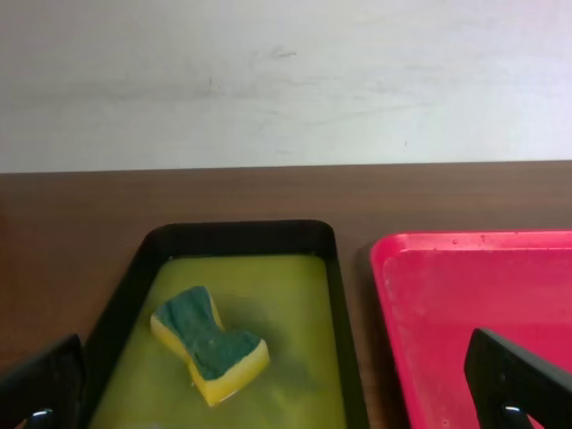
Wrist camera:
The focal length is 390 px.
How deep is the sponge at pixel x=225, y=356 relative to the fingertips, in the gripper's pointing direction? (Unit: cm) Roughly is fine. 12 cm
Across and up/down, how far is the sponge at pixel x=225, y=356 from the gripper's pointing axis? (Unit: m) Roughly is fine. Left 0.04 m, then down 0.13 m
